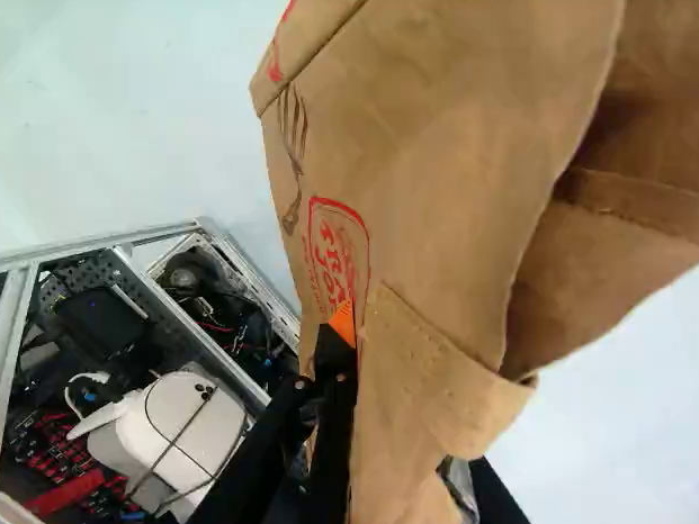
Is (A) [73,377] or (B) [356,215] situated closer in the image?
(B) [356,215]

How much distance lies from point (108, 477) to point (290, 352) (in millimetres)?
394

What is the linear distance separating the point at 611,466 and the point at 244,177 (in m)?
1.362

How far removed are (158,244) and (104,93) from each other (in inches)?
13.05

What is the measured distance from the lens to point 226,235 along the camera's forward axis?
2.150 feet

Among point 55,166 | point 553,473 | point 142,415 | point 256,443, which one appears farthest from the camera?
point 553,473

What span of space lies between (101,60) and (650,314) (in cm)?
139.8

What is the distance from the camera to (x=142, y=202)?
63.7 centimetres

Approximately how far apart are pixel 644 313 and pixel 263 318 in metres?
0.944

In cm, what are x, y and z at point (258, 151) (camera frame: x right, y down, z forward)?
(-19.7, -24.1, 59.8)

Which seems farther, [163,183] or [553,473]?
[553,473]

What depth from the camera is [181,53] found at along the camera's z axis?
0.555 m

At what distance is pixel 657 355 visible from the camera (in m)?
0.668

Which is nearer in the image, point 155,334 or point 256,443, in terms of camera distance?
point 256,443

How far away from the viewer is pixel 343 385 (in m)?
0.120

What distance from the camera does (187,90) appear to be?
57.3 cm

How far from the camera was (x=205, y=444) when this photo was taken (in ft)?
0.876

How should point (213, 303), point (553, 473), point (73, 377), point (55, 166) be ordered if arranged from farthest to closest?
point (553, 473), point (55, 166), point (213, 303), point (73, 377)

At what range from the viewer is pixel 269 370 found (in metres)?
0.593

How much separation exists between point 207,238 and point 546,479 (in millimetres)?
1221

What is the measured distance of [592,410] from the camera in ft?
2.401

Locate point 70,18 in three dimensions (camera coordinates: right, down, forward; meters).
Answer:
(-0.574, -0.502, 0.542)

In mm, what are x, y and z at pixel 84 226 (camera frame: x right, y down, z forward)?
(-632, -85, 652)
